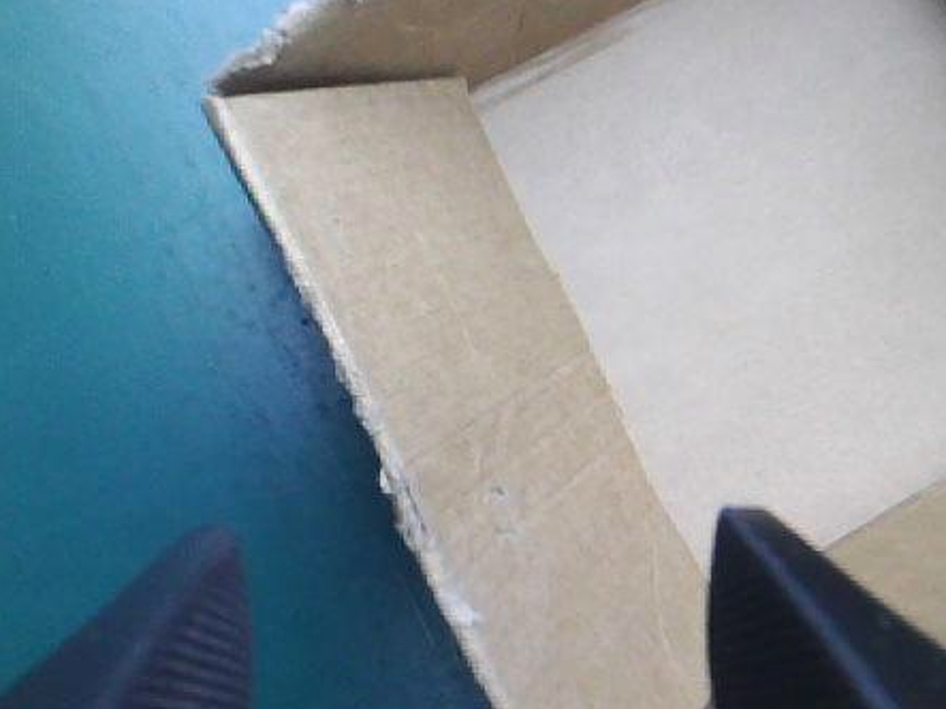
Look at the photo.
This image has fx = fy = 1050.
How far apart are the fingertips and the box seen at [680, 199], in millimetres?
About 230 millimeters.
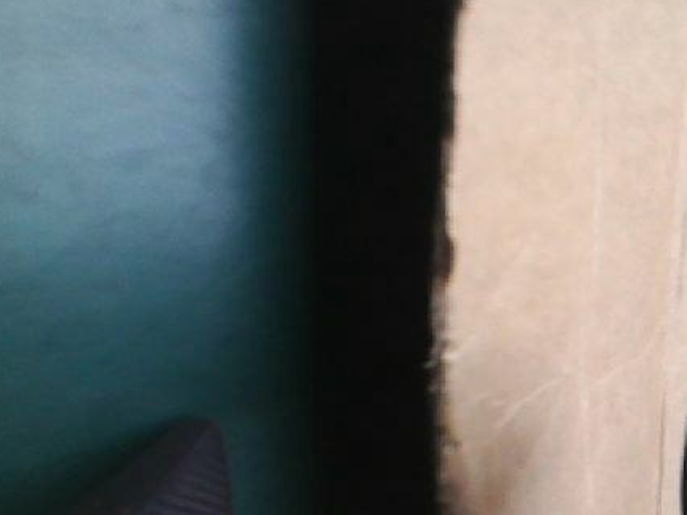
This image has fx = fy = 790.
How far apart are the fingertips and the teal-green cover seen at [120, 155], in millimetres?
About 65 millimeters.
